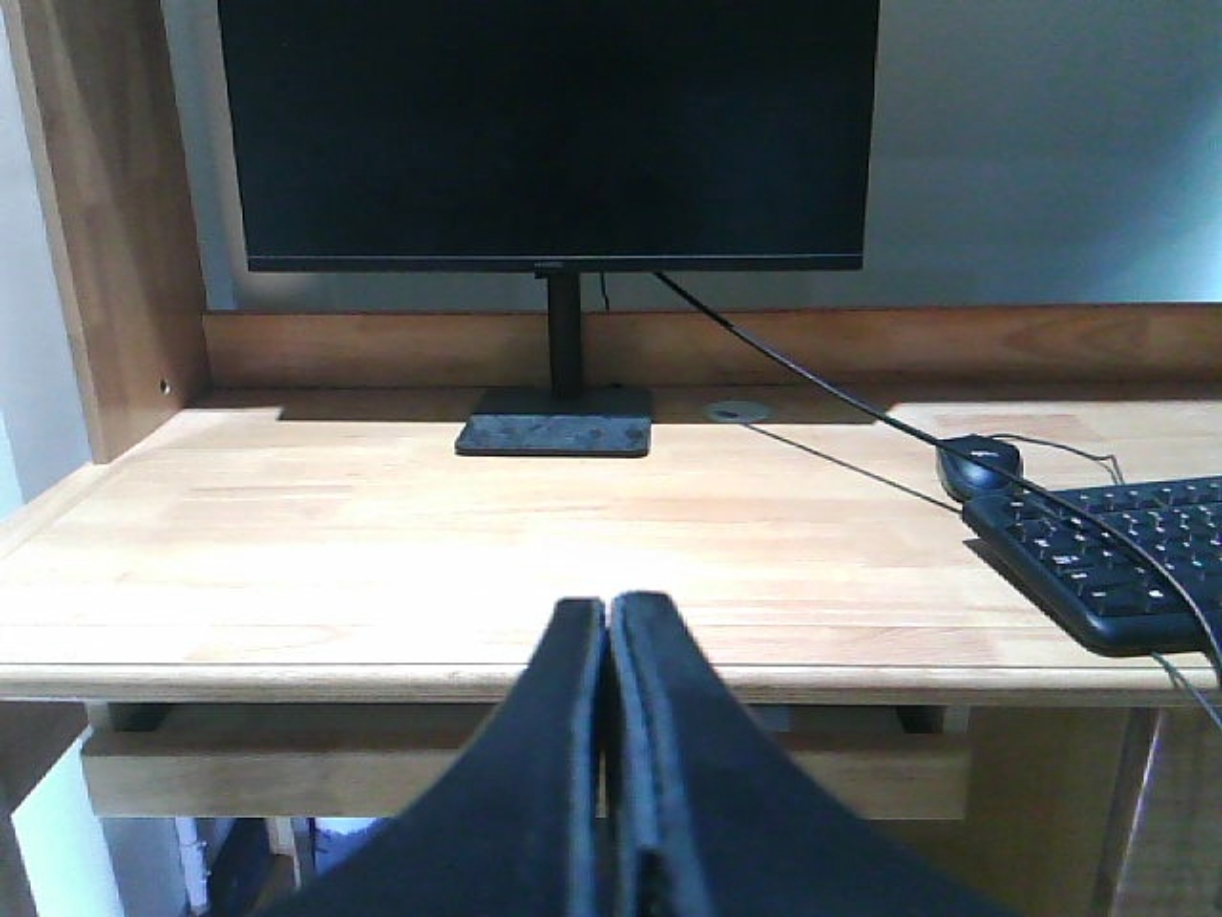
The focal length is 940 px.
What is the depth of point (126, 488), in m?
0.766
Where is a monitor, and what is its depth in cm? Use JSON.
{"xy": [547, 127], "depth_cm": 79.1}
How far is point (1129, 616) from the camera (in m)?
0.534
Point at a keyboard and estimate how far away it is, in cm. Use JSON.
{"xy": [1127, 562], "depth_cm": 57.5}
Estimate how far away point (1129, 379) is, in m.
1.003
